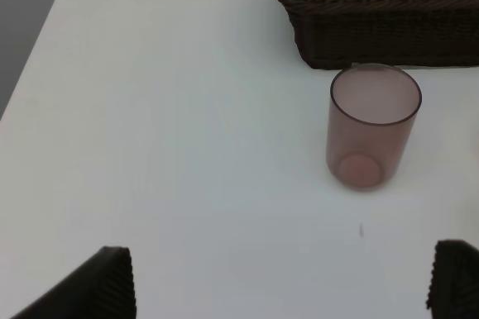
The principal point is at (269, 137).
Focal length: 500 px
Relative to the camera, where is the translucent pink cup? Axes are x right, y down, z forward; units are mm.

(86, -31, 407)

